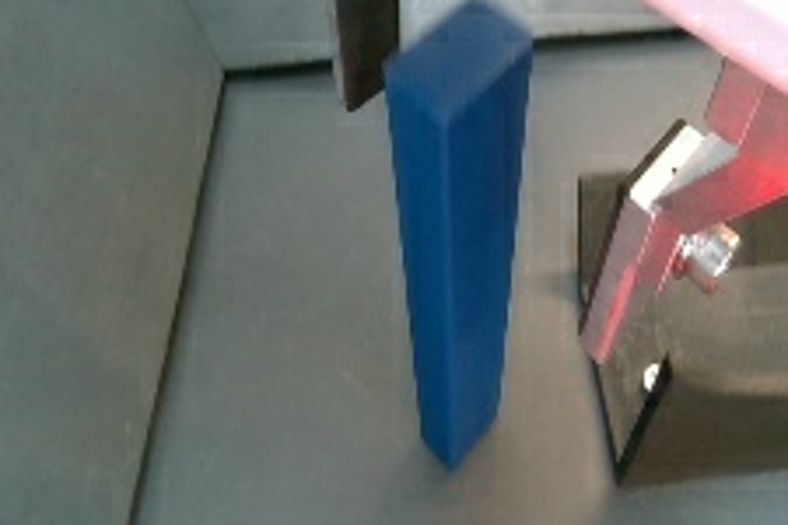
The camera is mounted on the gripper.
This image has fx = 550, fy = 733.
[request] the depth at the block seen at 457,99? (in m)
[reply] approximately 0.12 m
